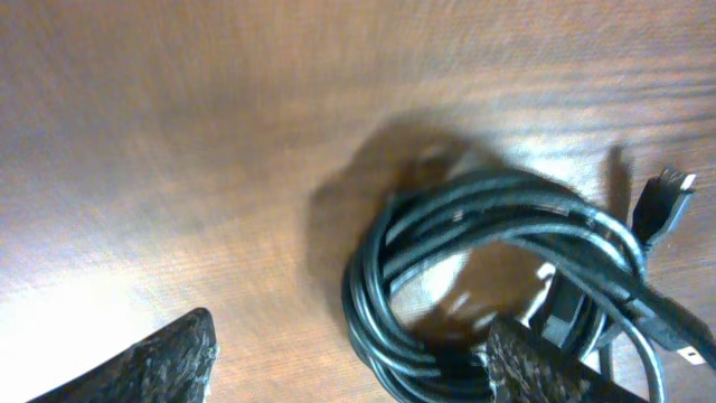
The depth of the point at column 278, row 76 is 13 centimeters.
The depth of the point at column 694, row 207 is 18 centimeters.
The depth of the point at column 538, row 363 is 8 centimeters.
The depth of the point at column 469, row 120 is 14 centimeters.
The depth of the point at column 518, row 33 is 14 centimeters.
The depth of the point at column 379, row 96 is 14 centimeters.
